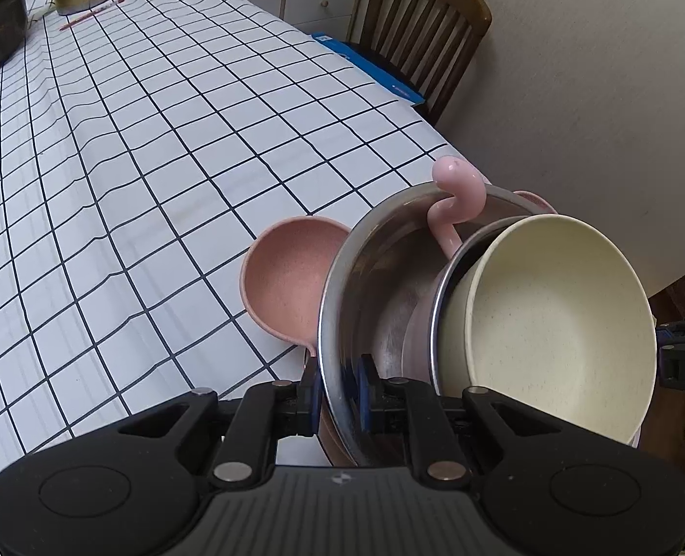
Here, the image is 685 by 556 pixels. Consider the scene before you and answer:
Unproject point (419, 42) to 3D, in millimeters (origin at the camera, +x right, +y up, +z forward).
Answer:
(222, 676, 871)

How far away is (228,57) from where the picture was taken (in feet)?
1.112

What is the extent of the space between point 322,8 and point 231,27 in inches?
28.17

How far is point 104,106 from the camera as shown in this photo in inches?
11.03

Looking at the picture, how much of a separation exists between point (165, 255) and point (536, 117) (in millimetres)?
915

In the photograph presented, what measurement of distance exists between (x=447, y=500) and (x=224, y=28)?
1.696 feet

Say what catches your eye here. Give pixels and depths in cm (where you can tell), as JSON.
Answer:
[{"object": "checked tablecloth", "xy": [149, 157], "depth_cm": 25.6}, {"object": "tilted stainless steel bowl", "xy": [383, 265]}]

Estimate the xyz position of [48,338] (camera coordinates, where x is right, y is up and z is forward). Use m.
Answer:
(-0.191, -0.039, 0.178)

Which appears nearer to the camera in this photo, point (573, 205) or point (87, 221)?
point (87, 221)

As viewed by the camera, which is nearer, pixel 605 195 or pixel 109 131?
pixel 109 131

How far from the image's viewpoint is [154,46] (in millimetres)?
341

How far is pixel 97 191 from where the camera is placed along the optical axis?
0.765ft

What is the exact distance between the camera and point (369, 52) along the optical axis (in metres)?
0.952

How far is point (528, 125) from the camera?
80.5cm

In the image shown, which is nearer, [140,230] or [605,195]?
[140,230]

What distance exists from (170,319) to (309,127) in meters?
0.198

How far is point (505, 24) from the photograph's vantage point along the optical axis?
2.199 feet

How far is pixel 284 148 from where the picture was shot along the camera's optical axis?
0.281 m
